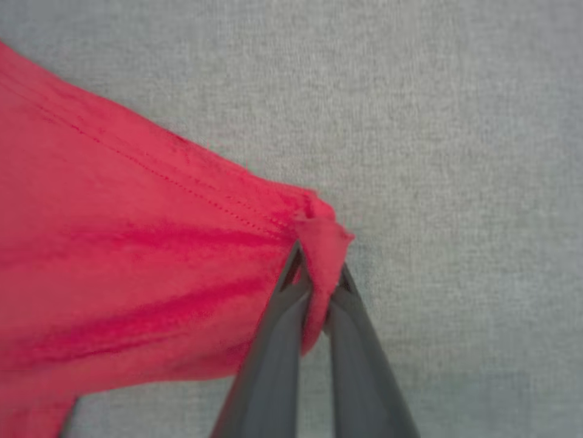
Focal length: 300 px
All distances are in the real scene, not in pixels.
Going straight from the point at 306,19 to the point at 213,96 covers 2.2 inches.
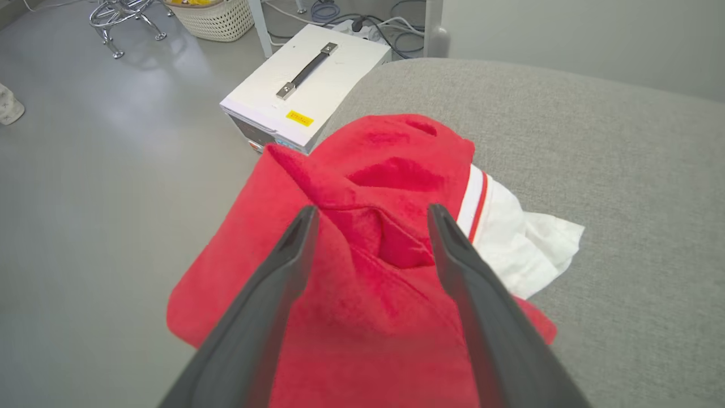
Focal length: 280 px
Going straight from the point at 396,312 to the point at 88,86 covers 59.9 inches.
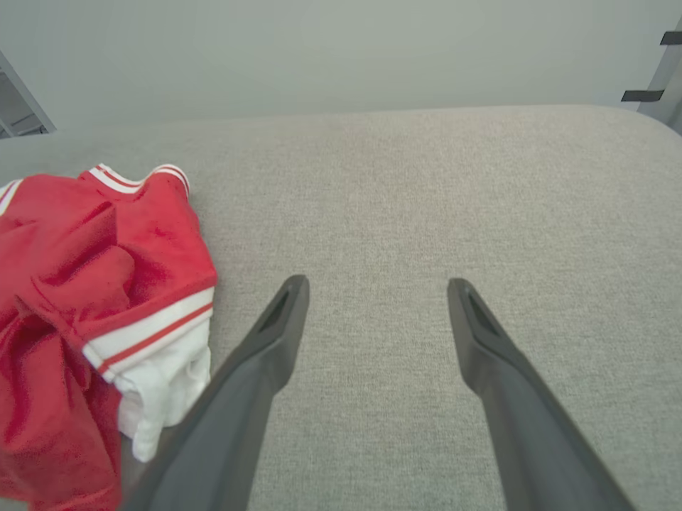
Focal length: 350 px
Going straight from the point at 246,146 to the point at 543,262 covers 12.2 inches.
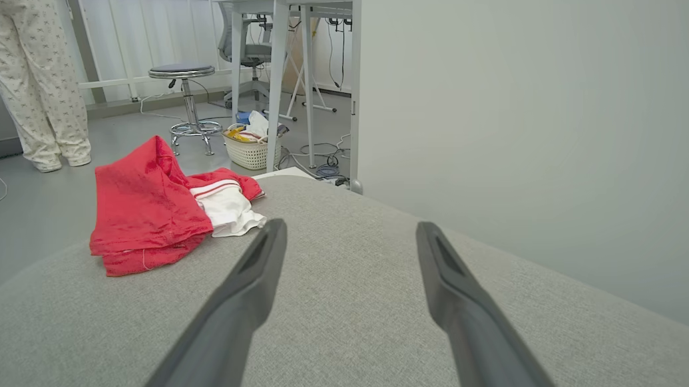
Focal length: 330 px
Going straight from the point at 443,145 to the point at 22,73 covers 73.2 inches.
